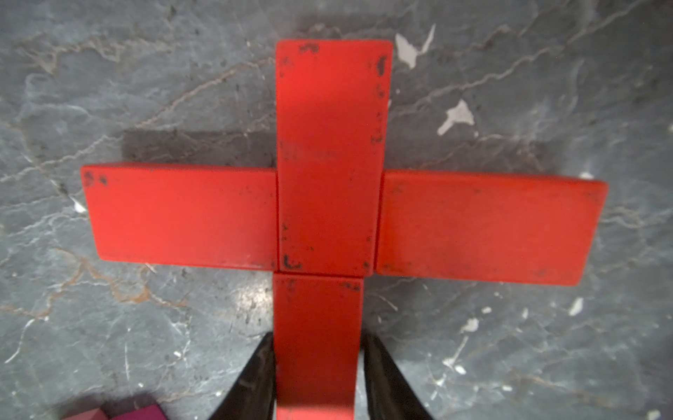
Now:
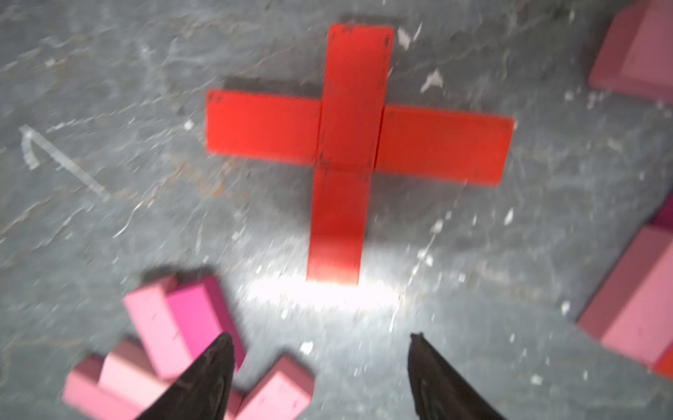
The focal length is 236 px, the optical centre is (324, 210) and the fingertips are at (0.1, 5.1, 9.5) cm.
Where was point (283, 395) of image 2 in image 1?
out of view
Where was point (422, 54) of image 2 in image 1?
[438, 73]
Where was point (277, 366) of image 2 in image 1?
out of view
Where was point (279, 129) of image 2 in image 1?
[210, 221]
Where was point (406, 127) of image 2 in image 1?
[423, 203]
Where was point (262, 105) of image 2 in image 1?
[177, 183]
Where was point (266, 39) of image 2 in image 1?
[178, 66]
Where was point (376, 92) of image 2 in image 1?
[369, 152]
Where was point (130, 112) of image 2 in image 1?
out of view
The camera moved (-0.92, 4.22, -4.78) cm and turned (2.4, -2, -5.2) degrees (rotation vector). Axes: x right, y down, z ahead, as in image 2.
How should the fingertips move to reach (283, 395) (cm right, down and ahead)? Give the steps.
Match in image 1: out of view, so can't triangulate
Depth ~ 15.3 cm
Right of the camera ~ -2.6 cm
Down from the camera ~ 11.2 cm
Offset = (right, down, depth) - fingertips = (-2.6, 11.2, 15.3) - (0.1, 5.1, 9.5) = (-2.7, 6.1, 5.8) cm
Is that point where the fingertips would close? no
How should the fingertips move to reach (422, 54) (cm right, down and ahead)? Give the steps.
Match in image 1: (438, 73)
Lens distortion: small, but non-square pixels can throw off triangulation
Depth ~ 12.2 cm
Right of the camera ~ 5.1 cm
Down from the camera ~ -7.6 cm
Offset = (right, down, depth) - fingertips = (5.1, -7.6, 12.2) - (0.1, 5.1, 9.5) = (5.0, -12.7, 2.7) cm
Is that point where the fingertips would close? no
